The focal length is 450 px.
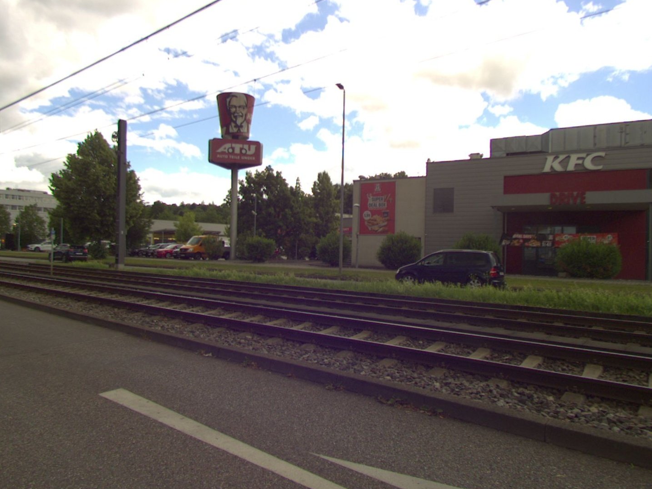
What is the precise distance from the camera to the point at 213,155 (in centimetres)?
3869

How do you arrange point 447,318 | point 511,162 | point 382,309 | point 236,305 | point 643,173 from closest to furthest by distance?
point 447,318 < point 382,309 < point 236,305 < point 643,173 < point 511,162

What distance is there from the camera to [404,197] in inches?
1374

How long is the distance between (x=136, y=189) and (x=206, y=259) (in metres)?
10.5

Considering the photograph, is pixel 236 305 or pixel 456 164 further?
pixel 456 164

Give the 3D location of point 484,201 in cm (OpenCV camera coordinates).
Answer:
(1096, -287, 3206)

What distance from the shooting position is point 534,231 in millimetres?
30771

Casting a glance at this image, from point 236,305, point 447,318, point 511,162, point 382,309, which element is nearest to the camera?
point 447,318

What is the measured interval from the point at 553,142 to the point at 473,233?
413 inches

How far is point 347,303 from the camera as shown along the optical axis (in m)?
12.4

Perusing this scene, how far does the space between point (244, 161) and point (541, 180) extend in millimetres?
23303

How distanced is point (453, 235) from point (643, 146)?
476 inches

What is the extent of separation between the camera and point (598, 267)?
2266 cm

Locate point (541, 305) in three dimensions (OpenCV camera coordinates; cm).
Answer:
(487, 134, 1051)

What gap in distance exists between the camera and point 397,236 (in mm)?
28765

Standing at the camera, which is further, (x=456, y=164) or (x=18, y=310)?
(x=456, y=164)

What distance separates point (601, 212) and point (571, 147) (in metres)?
4.96

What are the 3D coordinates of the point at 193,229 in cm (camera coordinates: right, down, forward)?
(-1971, -218, 6666)

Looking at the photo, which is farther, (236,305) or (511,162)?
(511,162)

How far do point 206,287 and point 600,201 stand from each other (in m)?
20.7

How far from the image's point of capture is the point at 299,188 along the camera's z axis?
46.1 m

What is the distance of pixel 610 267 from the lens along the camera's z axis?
2245 cm

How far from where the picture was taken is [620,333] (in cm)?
861
